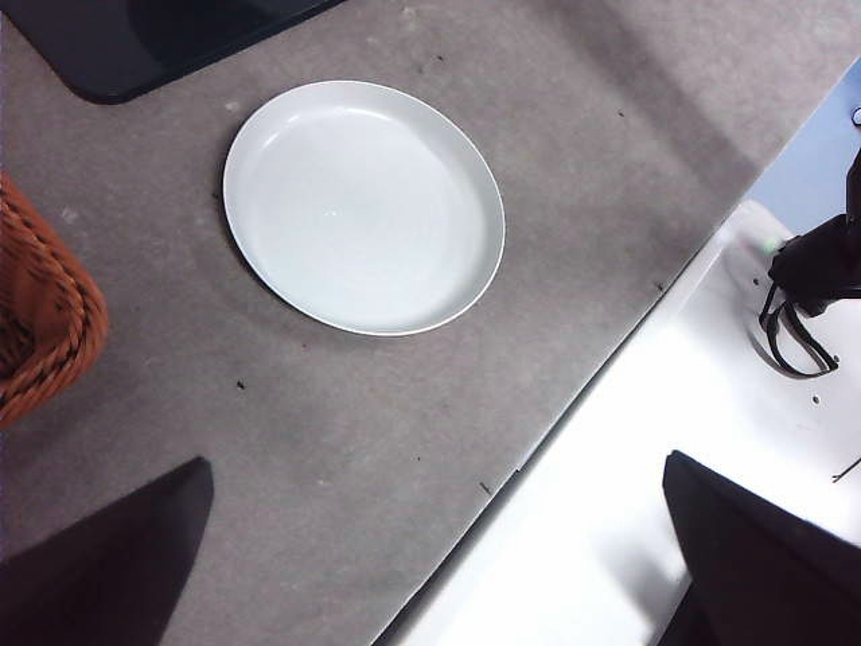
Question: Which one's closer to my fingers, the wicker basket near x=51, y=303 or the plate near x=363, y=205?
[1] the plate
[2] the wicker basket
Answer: 2

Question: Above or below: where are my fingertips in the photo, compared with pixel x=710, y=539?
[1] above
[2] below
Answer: 1

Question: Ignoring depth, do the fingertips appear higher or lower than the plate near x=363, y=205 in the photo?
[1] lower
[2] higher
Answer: 1

